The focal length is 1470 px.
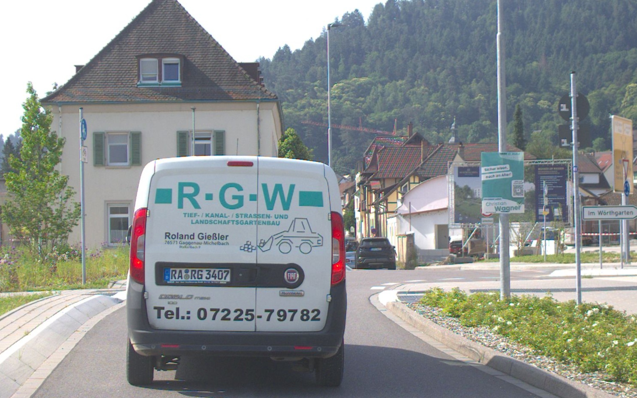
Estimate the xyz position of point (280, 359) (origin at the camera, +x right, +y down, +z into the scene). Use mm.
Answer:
(-286, 1189, 10936)

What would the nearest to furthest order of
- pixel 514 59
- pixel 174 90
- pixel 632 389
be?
pixel 632 389 → pixel 514 59 → pixel 174 90

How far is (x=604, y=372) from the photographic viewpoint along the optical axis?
12348 millimetres

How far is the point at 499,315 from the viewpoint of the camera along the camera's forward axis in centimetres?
1698

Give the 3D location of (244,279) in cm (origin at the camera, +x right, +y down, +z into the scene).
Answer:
(-54, 60, 1083)

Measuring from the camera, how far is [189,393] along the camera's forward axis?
11.2 metres

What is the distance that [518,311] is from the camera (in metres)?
17.7

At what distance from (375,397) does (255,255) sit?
4.69 feet

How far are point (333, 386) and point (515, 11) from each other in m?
10.1

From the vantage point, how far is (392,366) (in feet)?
43.4

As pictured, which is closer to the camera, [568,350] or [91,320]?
[568,350]

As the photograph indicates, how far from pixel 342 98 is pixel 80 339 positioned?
113 feet

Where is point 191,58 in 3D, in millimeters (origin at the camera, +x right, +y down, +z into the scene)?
(-6468, -7127, 74688)

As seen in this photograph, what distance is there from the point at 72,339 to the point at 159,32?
62122 millimetres

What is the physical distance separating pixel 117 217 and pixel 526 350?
6066 centimetres

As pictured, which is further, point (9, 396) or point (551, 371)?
point (551, 371)

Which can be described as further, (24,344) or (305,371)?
(24,344)

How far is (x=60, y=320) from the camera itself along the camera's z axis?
52.0ft

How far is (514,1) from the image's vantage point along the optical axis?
2034 cm

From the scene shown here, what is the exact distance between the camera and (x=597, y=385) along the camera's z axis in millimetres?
11595

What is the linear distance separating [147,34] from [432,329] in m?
60.6

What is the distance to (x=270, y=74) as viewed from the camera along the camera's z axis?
74910 mm

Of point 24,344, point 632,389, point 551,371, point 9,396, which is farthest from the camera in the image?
point 24,344
